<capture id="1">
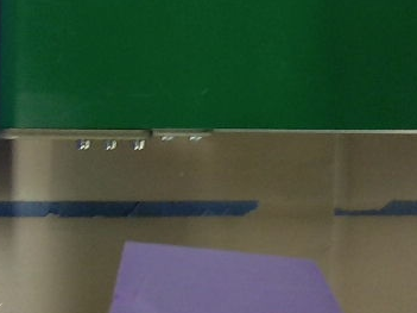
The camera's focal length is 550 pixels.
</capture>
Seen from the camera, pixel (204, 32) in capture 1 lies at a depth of 29.1 centimeters.
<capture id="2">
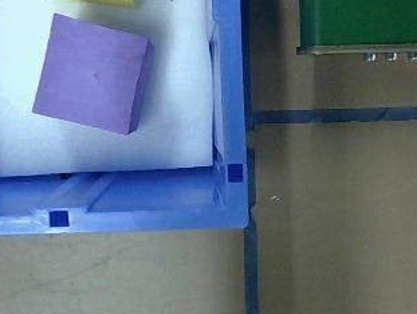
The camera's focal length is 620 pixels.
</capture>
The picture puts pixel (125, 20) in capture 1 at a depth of 28.6 centimeters.
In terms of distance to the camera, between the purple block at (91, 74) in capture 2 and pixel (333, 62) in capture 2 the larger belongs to pixel (333, 62) in capture 2.
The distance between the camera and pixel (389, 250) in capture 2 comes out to 47.5 centimeters.
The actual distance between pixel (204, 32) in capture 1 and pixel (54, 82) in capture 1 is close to 8.3 centimeters.
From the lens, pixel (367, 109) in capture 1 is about 30.0 centimeters away.
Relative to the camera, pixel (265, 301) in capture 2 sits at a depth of 47.8 centimeters.
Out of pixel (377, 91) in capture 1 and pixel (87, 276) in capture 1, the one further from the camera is pixel (87, 276) in capture 1.
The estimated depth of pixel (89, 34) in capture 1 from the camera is 28.3 centimeters.
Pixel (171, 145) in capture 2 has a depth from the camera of 43.2 centimeters.
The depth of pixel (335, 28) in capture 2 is 39.1 centimeters.
